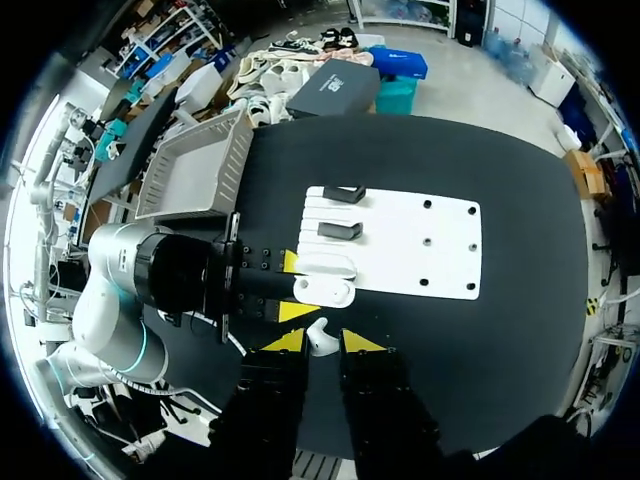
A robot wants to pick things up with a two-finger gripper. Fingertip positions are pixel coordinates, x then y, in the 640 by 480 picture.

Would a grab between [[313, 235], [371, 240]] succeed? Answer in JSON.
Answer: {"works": true}

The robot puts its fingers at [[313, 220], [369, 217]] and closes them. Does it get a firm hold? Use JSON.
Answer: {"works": false, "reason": "slips"}

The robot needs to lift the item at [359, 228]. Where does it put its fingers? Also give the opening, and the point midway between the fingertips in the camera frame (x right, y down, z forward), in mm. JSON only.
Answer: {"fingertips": [[314, 227], [370, 239]], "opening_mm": 88, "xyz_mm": [27, -27, 317]}

